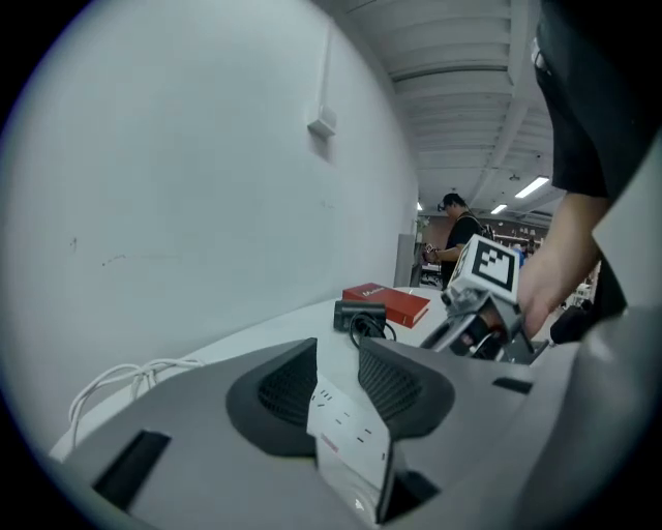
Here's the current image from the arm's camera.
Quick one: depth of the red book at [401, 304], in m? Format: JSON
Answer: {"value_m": 0.43}
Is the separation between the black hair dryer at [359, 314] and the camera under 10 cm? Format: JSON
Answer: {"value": false}
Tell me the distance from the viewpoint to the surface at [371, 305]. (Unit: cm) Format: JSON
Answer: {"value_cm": 33}
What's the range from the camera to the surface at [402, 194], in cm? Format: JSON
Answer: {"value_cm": 124}
